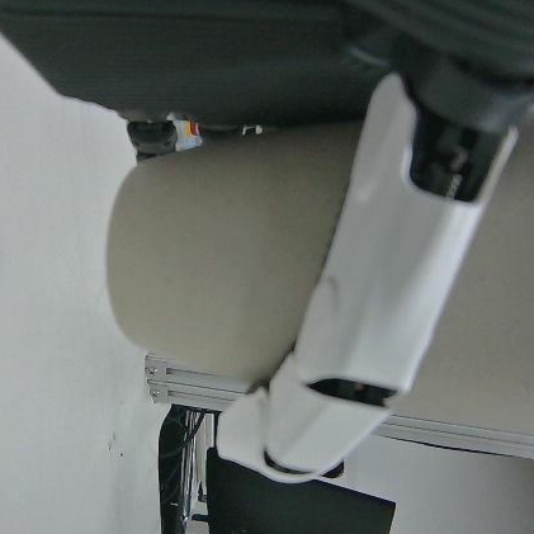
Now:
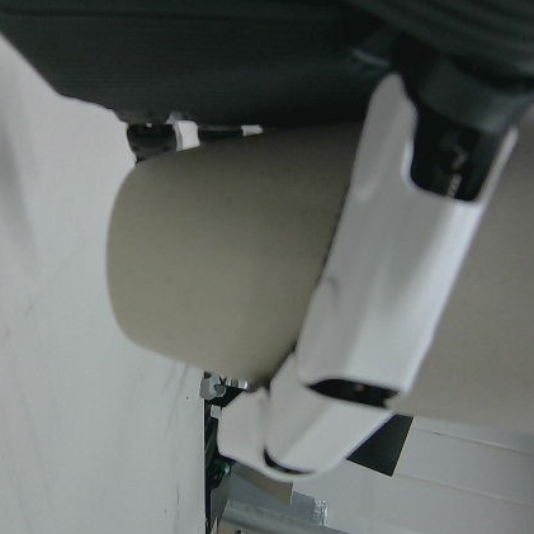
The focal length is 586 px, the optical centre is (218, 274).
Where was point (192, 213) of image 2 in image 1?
moved
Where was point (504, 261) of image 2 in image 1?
moved
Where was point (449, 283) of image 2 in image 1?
on the gripper
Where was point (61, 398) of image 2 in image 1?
out of view
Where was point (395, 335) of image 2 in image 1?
moved
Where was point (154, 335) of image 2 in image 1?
moved
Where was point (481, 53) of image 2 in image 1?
on the gripper
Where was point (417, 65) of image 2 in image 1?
on the gripper
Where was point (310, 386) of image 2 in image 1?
on the gripper
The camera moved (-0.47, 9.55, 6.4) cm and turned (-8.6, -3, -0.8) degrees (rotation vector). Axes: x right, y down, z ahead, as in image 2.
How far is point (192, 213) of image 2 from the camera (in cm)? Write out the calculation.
Match in image 1: it moved, so can't triangulate
Depth ≈ 11.6 cm
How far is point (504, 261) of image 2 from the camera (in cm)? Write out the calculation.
Match in image 1: it moved, so can't triangulate
Depth ≈ 9.4 cm
